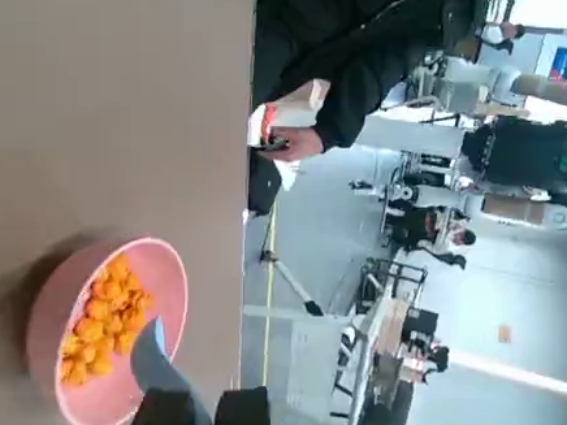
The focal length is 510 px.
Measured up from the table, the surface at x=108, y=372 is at 3 centimeters.
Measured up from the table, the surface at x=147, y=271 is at 3 centimeters.
